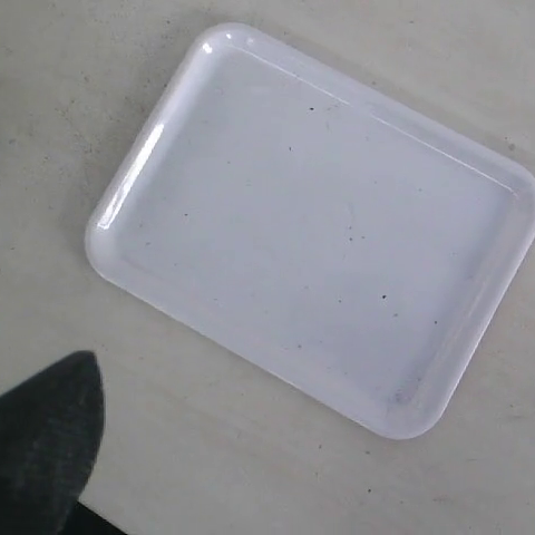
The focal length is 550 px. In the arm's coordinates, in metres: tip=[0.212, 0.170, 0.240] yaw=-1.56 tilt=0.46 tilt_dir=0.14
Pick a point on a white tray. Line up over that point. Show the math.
White tray: pixel (326, 231)
Where the gripper would land: (355, 327)
Error right in the image ≈ -0.020 m
Error up in the image ≈ 0.064 m
Image right, in the arm's axes = (cos(yaw), sin(yaw)) = (cos(-1.56), sin(-1.56)) = (0.011, -1.000)
Image up, in the arm's axes = (-sin(yaw), cos(yaw)) = (1.000, 0.011)
Move = error right × image right + error up × image up = -0.020 × (0.011, -1.000) + 0.064 × (1.000, 0.011) = (0.064, 0.021) m
Goal = tip + move = (0.212, 0.170) + (0.064, 0.021) = (0.276, 0.191) m
Length of the move = √(0.064² + 0.021²) = 0.067 m
Already lined up (within 0.02 m)? 0.067 ≥ 0.02, so no
